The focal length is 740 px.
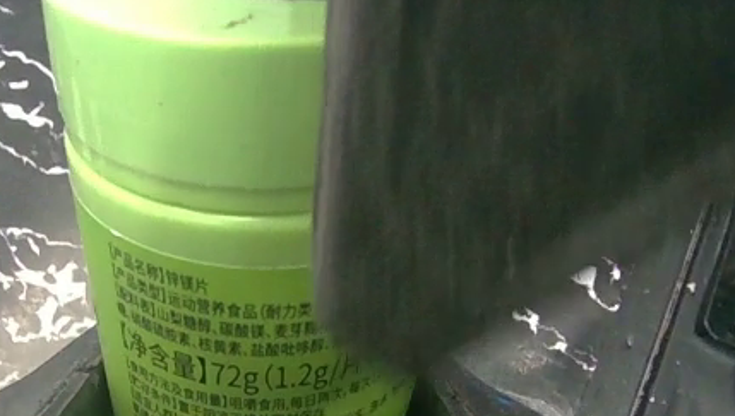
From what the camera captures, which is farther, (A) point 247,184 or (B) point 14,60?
(B) point 14,60

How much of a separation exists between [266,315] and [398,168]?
0.120 feet

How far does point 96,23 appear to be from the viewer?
0.070 m

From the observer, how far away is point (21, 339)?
37.3 centimetres

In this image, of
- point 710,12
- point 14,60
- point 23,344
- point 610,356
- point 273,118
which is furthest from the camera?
point 14,60

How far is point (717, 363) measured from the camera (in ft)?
1.384

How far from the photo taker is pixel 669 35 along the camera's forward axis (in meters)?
0.050

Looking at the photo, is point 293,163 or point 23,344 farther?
point 23,344

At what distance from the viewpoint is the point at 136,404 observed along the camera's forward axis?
100mm

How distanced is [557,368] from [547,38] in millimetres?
381

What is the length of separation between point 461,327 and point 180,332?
41 mm

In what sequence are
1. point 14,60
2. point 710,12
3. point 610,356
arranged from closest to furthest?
point 710,12
point 610,356
point 14,60

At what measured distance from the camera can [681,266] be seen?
44.6cm

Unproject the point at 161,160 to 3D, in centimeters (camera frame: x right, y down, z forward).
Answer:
(-2.2, -0.5, 7.6)

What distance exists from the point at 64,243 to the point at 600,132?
0.396 meters

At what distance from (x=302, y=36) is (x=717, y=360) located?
0.415 m

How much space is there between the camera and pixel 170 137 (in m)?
0.074

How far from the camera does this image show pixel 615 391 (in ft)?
1.335

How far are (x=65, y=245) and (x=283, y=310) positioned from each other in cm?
35.3

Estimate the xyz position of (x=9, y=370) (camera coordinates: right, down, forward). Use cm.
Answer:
(-18.8, 8.5, 36.4)

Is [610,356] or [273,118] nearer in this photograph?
[273,118]

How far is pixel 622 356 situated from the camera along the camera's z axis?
1.365 ft

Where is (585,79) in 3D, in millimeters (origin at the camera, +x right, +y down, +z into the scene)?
(14, -8, 51)
